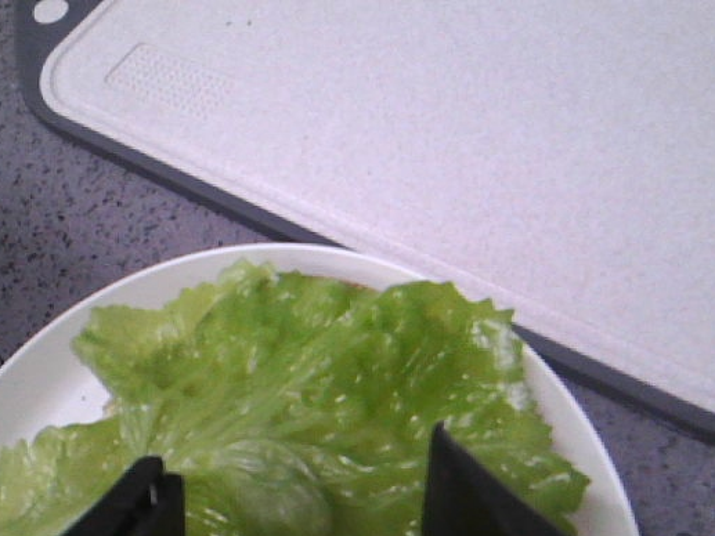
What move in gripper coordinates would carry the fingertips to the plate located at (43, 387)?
The gripper should go 7.8 cm left, 2.3 cm down and 9.0 cm forward.
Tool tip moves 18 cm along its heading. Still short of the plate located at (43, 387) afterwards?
no
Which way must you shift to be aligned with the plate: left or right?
It's left for the plate.
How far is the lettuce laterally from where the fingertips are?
Something like 0.2 cm left.
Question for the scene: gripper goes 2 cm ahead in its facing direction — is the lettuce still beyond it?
yes
